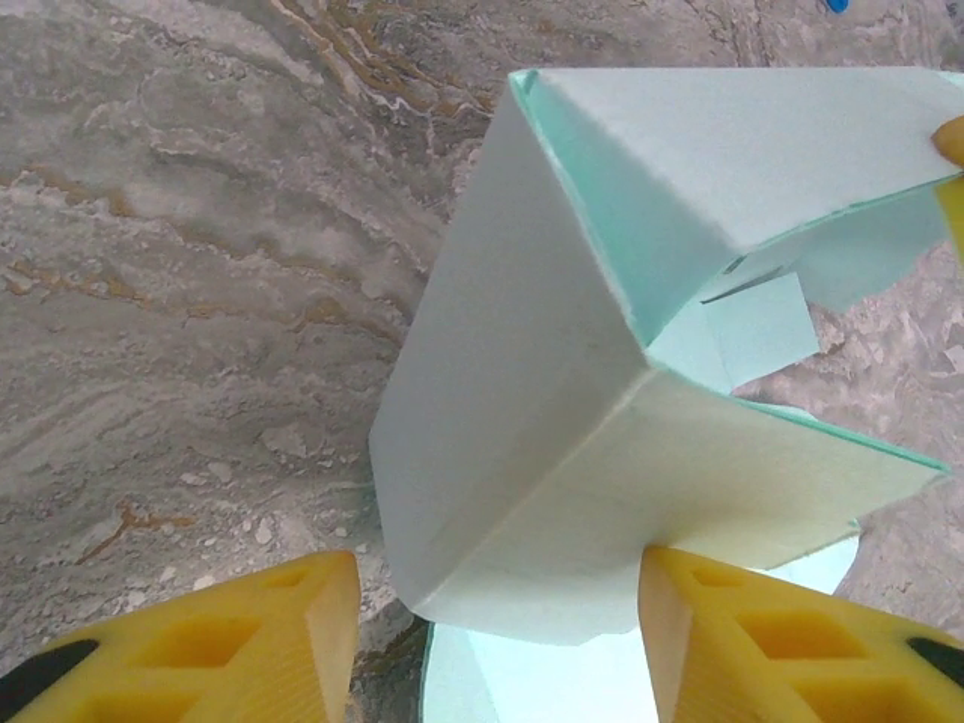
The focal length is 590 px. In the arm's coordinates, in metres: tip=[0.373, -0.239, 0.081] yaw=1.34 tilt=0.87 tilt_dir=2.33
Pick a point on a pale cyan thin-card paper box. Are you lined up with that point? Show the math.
Pale cyan thin-card paper box: pixel (550, 440)
Where the gripper would land if it went straight down: (464, 578)
Offset right in the image ≈ -0.007 m, ignoring height (the point only appears right of the landing spot because of the viewpoint)
Offset up in the image ≈ 0.020 m
Image right, in the arm's axes = (cos(yaw), sin(yaw)) = (cos(1.34), sin(1.34)) = (0.229, 0.973)
Image up, in the arm's axes = (-sin(yaw), cos(yaw)) = (-0.973, 0.229)
Move = offset right × image right + offset up × image up = -0.007 × (0.229, 0.973) + 0.020 × (-0.973, 0.229) = (-0.021, -0.002) m
Target = tip + move = (0.373, -0.239) + (-0.021, -0.002) = (0.352, -0.241) m
Distance to move = √((-0.021)² + (-0.002)²) = 0.021 m
Lined up (within 0.02 m)? 0.021 ≥ 0.02, so no
